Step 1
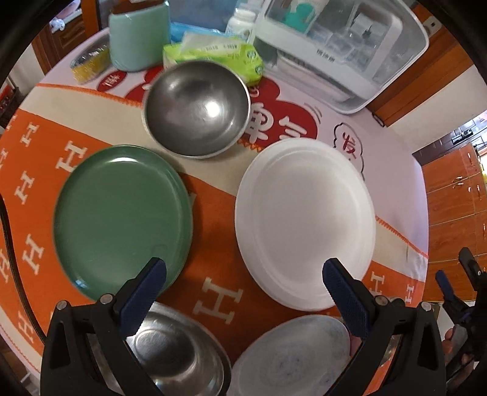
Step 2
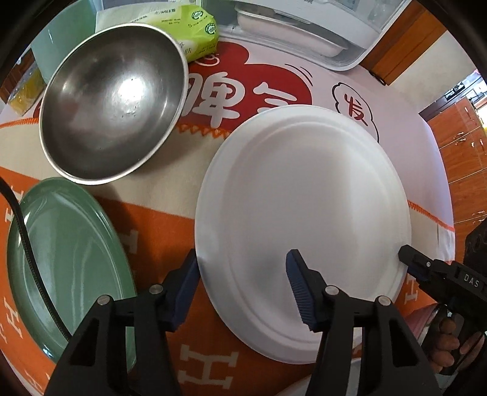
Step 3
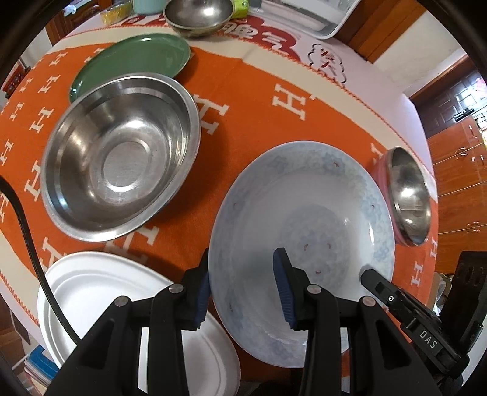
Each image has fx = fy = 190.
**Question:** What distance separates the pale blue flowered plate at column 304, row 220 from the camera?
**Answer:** approx. 0.145 metres

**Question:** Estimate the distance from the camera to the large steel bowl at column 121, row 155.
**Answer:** approx. 0.154 metres

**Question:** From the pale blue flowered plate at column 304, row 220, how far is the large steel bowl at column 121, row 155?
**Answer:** approx. 0.181 metres

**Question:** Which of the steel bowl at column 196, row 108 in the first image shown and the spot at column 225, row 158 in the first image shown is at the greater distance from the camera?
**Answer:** the spot at column 225, row 158 in the first image shown

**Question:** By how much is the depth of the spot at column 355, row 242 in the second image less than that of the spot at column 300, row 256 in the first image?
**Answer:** 0.070 metres

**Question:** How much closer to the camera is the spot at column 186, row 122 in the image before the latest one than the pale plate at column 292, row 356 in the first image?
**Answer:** 0.033 metres

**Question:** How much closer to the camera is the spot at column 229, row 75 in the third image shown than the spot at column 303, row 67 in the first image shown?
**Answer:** 0.044 metres

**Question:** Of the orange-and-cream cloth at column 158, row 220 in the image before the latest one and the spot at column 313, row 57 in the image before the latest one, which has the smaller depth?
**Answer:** the orange-and-cream cloth at column 158, row 220 in the image before the latest one

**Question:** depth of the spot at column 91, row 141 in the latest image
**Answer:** approx. 0.137 metres

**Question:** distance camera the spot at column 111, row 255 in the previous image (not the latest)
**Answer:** approx. 0.097 metres

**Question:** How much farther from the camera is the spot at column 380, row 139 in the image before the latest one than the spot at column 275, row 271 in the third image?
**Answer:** 0.087 metres

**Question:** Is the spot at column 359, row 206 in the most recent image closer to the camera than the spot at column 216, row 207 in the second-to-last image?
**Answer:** no

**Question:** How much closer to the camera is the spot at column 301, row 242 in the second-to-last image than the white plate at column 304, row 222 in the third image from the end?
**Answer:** 0.094 metres

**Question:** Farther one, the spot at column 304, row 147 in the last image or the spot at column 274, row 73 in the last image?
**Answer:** the spot at column 274, row 73 in the last image

